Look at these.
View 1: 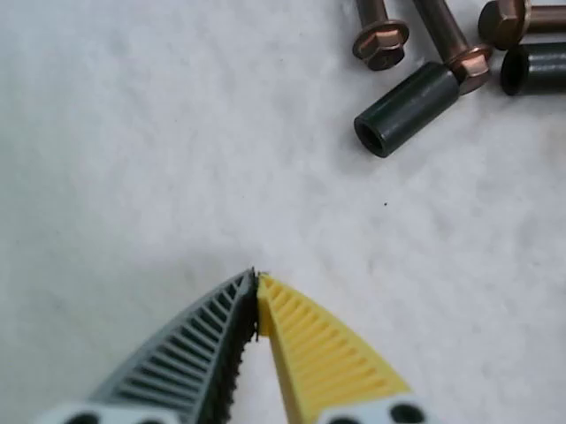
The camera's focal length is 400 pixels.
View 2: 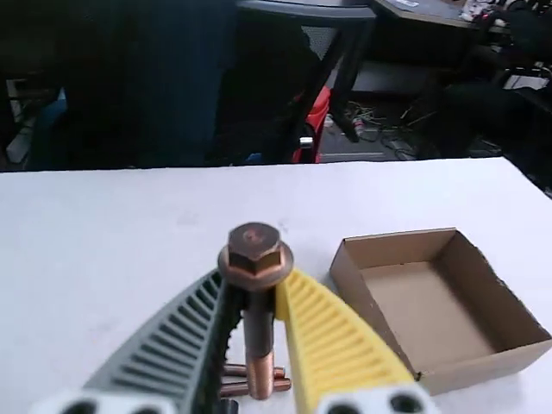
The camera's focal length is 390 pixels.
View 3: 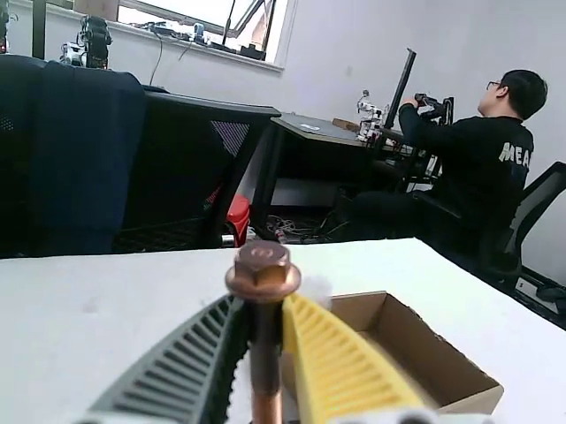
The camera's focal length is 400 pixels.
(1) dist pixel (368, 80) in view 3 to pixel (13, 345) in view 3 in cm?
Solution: 283.3
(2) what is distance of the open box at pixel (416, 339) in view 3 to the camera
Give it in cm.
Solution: 46.3
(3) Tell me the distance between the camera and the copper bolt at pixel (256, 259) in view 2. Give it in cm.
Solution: 10.9
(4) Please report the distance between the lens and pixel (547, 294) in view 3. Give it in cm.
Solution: 228.5
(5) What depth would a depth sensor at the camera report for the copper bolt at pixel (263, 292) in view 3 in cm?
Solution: 11.5
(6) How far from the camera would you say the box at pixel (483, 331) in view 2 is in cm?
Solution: 46.8
